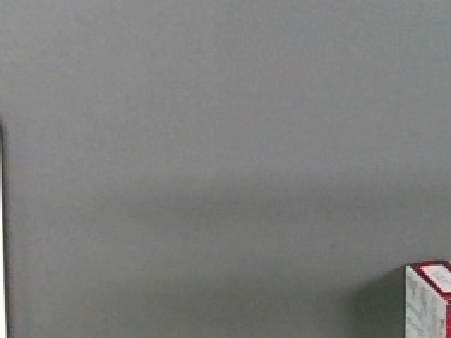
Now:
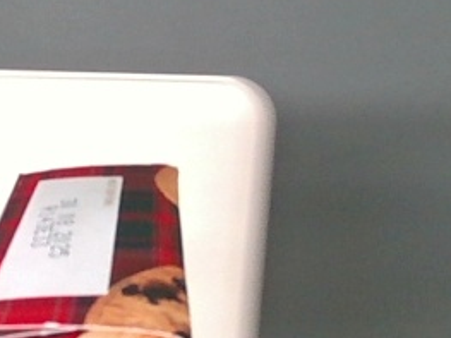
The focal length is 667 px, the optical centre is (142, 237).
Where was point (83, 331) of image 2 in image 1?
out of view
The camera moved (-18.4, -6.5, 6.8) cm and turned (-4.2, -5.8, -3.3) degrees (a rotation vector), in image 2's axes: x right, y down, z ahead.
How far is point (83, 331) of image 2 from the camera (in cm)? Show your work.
Match in image 1: out of view, so can't triangulate
Estimated depth ≈ 8.7 cm
